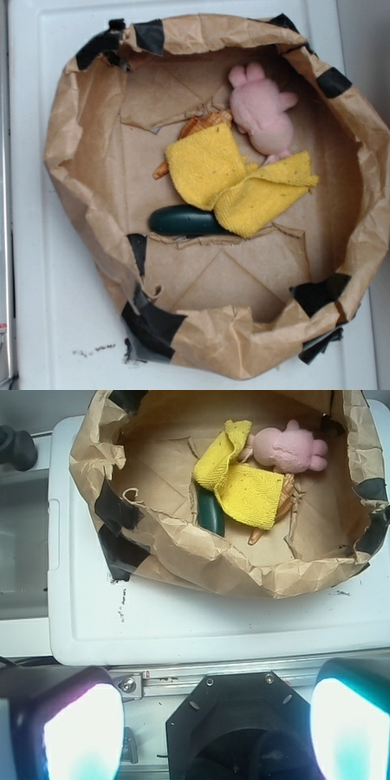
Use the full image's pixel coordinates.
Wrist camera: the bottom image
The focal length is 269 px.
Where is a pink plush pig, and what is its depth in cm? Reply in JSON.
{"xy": [286, 448], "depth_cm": 25.6}
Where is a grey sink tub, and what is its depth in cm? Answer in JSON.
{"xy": [6, 552], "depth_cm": 30.1}
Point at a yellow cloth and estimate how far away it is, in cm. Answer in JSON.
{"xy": [237, 481], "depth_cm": 26.5}
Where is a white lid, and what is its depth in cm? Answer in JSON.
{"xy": [228, 622], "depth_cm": 27.4}
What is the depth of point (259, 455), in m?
0.28
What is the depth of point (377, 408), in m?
0.28
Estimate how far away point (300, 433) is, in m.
0.25
